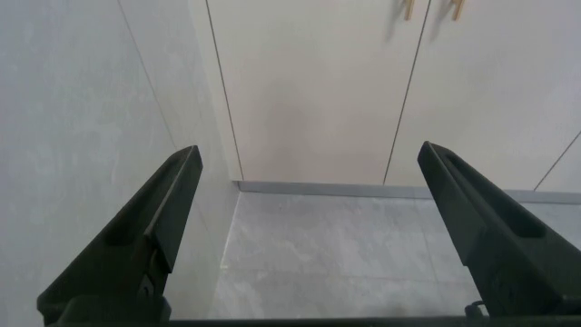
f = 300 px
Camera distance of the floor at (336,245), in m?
Roughly 0.811 metres from the viewpoint.
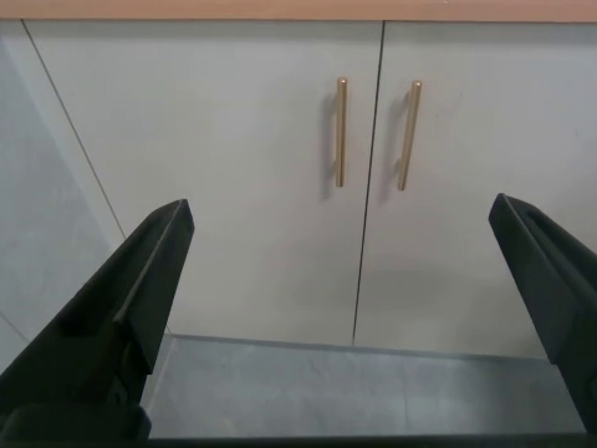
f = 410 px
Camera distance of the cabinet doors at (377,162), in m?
Roughly 0.519 metres from the viewpoint.
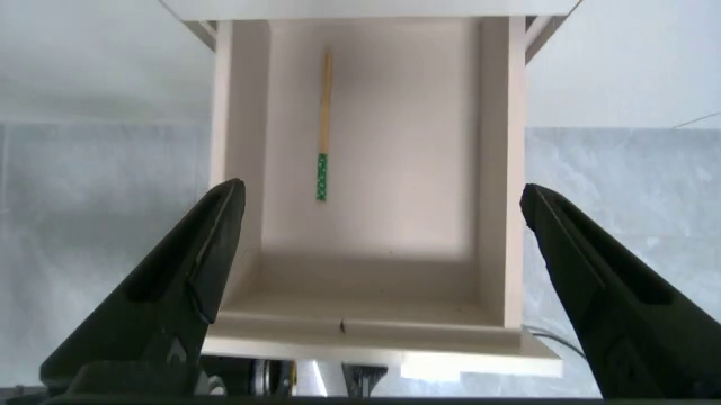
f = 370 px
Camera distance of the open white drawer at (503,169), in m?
Roughly 0.426 metres from the viewpoint.
